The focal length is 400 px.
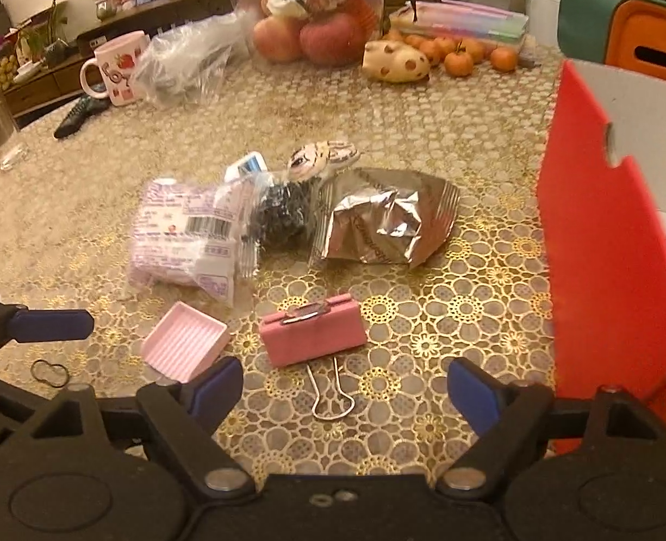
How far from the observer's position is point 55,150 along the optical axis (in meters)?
0.474

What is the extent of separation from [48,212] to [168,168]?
152 mm

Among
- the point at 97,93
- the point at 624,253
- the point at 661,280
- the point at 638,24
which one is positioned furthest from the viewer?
the point at 97,93

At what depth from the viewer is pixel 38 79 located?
5.373ft

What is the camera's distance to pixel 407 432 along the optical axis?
0.181m

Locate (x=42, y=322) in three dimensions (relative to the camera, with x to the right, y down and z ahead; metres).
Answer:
(-0.167, 0.030, 0.188)

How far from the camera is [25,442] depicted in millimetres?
53

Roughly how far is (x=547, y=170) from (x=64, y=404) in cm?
29.2

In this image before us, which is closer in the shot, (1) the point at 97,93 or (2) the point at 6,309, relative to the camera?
(2) the point at 6,309

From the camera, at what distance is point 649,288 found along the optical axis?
100mm

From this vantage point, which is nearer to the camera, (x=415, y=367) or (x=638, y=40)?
(x=415, y=367)

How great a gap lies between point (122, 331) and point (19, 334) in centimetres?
7.7

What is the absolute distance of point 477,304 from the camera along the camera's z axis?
224 millimetres

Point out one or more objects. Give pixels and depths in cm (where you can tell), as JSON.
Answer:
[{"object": "crumpled silver foil bag", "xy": [384, 223], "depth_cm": 23.0}, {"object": "open red box", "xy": [612, 245], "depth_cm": 13.5}, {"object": "black hair tie", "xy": [49, 374]}, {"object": "pink binder clip", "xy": [313, 337], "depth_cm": 20.3}]

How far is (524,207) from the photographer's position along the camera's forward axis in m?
0.273

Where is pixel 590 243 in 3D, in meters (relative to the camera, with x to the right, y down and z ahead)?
(0.120, -0.012, 0.162)

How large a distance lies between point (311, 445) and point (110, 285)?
7.65 inches

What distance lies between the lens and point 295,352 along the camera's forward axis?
20.5cm
